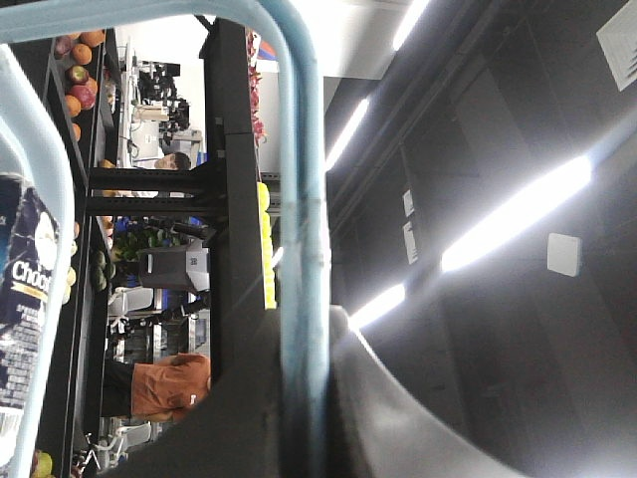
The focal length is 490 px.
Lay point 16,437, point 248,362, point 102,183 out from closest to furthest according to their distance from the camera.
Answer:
point 248,362
point 16,437
point 102,183

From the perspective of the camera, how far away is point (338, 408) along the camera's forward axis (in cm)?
7.8

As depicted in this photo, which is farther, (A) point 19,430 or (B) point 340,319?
(A) point 19,430

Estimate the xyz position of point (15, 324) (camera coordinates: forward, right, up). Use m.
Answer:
(0.223, -0.131, -0.048)

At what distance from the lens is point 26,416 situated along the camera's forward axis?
23.9 cm

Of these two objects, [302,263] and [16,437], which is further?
[16,437]

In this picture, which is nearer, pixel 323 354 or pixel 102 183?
pixel 323 354

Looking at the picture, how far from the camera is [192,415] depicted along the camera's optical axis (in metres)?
0.07

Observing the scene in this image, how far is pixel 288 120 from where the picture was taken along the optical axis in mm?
96

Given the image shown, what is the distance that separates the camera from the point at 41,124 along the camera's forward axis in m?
0.27

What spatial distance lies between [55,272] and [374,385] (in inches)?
8.78

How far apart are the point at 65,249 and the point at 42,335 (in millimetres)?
48

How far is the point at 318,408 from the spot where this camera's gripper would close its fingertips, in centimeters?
2.6

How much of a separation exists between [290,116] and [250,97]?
5.791 ft

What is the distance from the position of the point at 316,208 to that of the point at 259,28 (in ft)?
0.13

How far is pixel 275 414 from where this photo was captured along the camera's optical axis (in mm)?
74

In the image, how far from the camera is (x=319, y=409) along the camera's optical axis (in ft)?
0.31

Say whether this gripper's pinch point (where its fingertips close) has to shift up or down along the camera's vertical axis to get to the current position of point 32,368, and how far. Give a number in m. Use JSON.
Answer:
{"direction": "down", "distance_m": 0.043}

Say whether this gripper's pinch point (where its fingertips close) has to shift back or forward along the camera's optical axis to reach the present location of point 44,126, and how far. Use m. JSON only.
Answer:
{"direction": "forward", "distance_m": 0.151}

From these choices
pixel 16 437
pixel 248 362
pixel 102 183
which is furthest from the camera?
pixel 102 183

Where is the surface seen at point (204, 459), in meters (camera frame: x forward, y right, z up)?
(0.061, -0.013, -0.030)

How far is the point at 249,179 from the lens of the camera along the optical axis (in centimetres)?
167.2

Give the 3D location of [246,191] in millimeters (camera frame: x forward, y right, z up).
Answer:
(1658, -204, 86)

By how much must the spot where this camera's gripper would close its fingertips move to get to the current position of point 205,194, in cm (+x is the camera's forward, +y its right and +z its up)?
(185.3, -40.6, 12.0)

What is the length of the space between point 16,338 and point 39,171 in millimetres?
95

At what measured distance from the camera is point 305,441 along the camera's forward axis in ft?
0.29

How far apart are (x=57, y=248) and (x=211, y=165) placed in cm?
181.7
